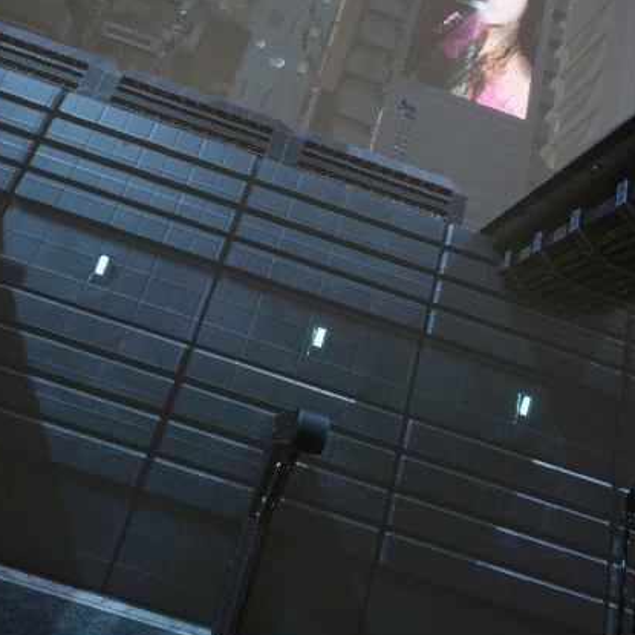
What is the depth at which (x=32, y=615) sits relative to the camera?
8897 mm

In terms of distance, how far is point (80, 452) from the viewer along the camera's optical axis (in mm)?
11352

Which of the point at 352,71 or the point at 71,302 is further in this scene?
the point at 352,71

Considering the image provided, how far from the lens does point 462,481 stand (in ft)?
43.7

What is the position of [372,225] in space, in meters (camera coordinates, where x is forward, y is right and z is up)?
(14.52, 1.55, 2.74)

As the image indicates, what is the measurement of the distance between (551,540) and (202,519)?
903cm

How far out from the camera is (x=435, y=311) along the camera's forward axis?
561 inches

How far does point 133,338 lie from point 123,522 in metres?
4.35

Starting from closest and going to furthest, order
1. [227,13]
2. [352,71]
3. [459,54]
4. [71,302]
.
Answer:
[71,302]
[227,13]
[352,71]
[459,54]

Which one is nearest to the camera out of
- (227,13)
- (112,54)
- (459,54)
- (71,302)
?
(71,302)

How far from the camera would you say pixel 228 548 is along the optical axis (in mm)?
11856

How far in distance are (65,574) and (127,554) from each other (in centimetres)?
140

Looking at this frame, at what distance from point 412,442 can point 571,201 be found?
7069 mm

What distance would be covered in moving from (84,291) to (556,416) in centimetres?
1337

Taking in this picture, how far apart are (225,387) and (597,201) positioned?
9753 millimetres

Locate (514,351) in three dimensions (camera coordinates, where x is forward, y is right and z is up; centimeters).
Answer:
(1451, 548, -90)

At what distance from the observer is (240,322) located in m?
13.1

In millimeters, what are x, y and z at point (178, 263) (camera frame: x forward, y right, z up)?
(13107, -3880, 1497)

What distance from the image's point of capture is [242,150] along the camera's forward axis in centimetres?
1462

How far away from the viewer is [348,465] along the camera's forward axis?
501 inches

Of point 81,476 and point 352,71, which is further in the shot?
point 352,71

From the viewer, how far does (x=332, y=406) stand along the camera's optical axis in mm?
12977

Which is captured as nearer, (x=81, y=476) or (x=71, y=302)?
(x=81, y=476)
